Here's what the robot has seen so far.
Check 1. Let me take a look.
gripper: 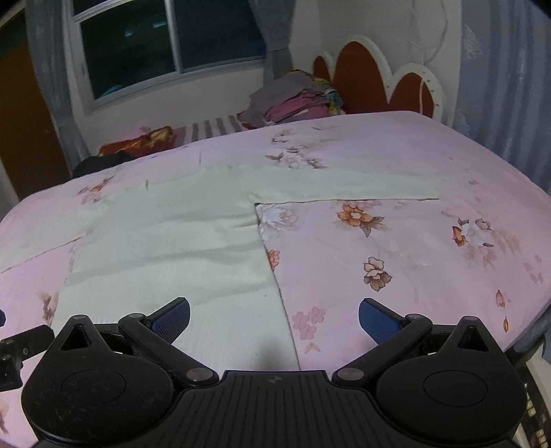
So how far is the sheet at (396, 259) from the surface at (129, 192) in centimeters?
61.5

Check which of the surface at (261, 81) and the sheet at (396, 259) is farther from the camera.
surface at (261, 81)

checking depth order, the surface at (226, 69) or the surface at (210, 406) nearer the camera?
surface at (210, 406)

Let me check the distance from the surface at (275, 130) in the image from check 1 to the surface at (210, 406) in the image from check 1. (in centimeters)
84.4

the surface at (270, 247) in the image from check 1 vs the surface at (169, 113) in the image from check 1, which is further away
surface at (169, 113) in the image from check 1

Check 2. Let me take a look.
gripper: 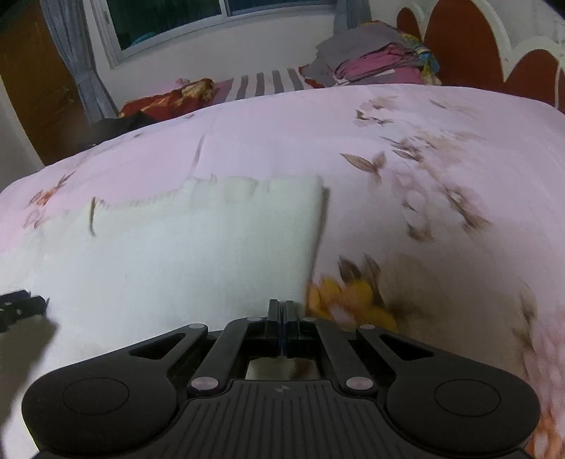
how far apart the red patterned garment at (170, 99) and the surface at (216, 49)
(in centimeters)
63.2

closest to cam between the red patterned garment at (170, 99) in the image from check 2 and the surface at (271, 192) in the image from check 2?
surface at (271, 192) in the image from check 2

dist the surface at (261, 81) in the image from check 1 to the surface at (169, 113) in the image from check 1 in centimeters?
84.8

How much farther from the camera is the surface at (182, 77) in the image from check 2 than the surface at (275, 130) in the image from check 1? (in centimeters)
70.7

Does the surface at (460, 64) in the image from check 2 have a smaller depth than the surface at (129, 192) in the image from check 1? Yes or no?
no

